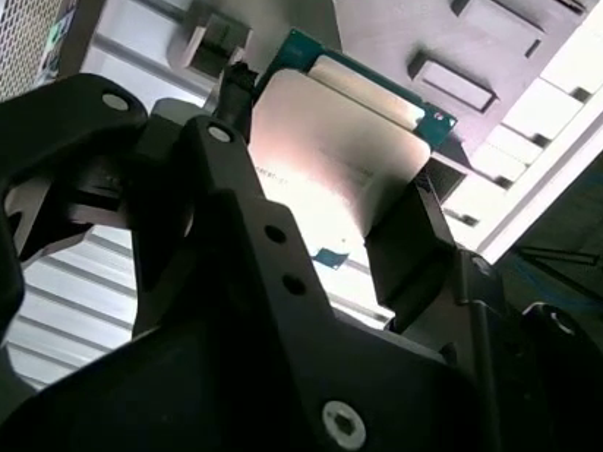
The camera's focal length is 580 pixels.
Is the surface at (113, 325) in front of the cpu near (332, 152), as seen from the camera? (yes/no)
no

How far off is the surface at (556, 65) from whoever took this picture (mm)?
382 mm

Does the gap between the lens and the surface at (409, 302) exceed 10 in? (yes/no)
no

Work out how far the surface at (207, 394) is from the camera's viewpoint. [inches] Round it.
3 in

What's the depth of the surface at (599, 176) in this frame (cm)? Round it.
140 cm

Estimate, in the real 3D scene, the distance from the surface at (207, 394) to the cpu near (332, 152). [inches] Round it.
4 in

